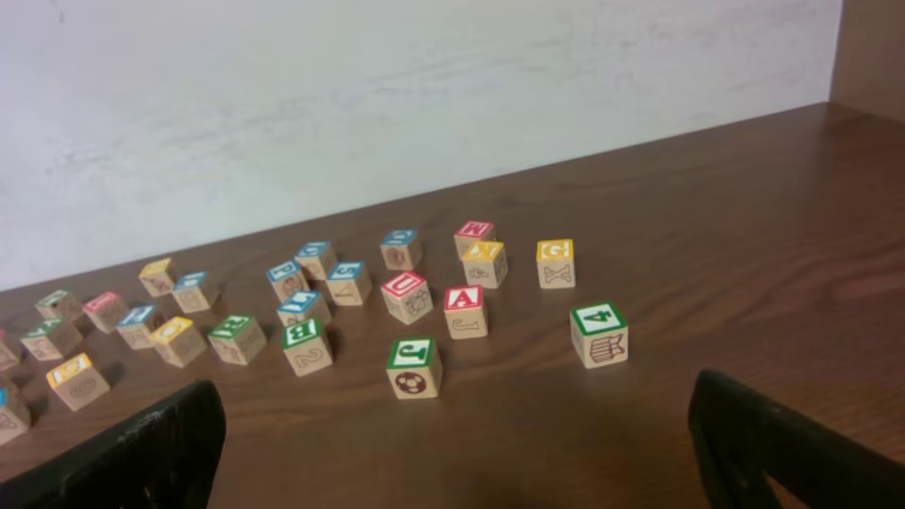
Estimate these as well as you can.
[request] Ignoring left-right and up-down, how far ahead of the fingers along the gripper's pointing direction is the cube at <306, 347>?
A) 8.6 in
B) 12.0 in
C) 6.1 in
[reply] A
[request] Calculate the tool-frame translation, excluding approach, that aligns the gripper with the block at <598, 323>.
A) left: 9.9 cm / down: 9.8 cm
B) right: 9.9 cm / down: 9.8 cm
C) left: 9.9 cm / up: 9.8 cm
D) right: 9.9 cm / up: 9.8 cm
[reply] B
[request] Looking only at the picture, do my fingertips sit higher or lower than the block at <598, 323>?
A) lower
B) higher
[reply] A
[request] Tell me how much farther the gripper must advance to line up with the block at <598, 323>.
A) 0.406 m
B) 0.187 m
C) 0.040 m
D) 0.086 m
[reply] B
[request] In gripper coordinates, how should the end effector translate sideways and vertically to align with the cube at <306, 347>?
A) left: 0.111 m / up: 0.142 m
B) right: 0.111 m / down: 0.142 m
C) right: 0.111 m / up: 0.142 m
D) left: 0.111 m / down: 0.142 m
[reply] D
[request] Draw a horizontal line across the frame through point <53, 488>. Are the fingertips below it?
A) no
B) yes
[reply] A
